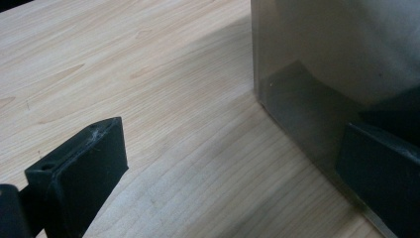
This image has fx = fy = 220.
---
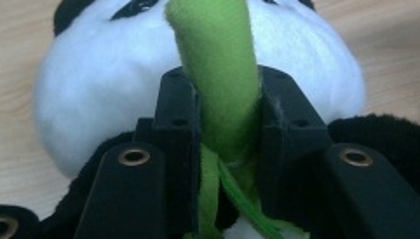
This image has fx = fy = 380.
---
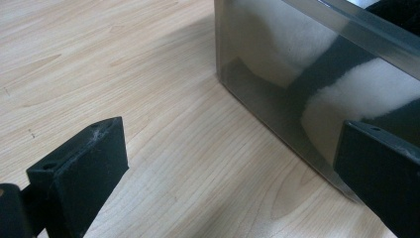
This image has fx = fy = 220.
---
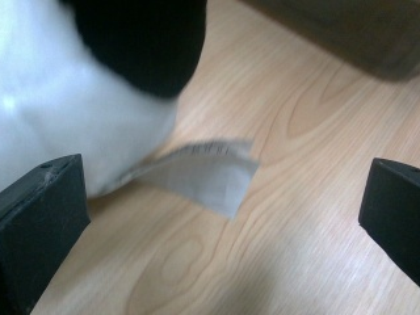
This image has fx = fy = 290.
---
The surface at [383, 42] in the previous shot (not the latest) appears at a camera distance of 8.3 cm.
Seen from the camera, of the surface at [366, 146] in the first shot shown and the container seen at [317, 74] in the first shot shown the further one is the container seen at [317, 74] in the first shot shown.
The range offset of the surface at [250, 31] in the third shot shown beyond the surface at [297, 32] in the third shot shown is 3.0 cm.
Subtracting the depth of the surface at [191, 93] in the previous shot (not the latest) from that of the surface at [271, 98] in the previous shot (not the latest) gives -5.1 cm.
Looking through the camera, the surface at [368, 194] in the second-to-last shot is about 7.5 cm away.
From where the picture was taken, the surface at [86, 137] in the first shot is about 7.3 cm away.
